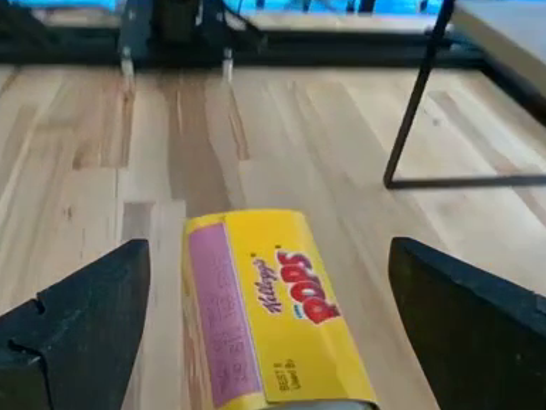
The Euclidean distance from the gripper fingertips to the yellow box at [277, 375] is 27 mm.
